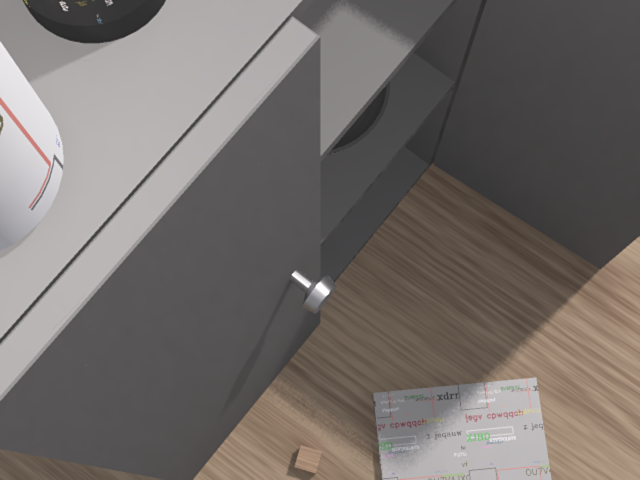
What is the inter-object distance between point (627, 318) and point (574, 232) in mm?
109

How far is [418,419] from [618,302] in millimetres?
235

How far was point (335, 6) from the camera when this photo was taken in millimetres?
619

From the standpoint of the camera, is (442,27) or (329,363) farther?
(329,363)

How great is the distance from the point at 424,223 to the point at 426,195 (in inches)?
1.18

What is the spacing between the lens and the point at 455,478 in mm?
939

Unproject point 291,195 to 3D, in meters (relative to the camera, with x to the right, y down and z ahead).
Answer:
(-0.015, -0.023, 0.525)

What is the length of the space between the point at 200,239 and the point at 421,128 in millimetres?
556

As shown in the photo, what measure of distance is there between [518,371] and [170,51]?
2.220 ft

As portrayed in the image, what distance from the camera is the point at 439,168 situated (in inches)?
40.65

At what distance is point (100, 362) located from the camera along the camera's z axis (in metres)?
0.428

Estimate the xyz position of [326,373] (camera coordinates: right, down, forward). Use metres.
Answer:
(0.006, 0.131, 0.982)

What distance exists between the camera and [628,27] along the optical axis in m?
0.628

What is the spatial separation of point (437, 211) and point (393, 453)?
249mm

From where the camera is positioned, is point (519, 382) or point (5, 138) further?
point (519, 382)

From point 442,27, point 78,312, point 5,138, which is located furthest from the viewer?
point 442,27

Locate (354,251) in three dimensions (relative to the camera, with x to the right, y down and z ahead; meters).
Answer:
(0.034, 0.011, 1.002)

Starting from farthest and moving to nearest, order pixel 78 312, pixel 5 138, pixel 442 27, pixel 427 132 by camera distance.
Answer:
pixel 427 132 > pixel 442 27 > pixel 78 312 > pixel 5 138

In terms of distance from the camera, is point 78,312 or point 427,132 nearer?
point 78,312

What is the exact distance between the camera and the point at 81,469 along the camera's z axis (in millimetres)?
958

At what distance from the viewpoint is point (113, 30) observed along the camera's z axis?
38.1 centimetres

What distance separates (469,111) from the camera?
872mm

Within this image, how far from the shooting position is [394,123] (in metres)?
0.818
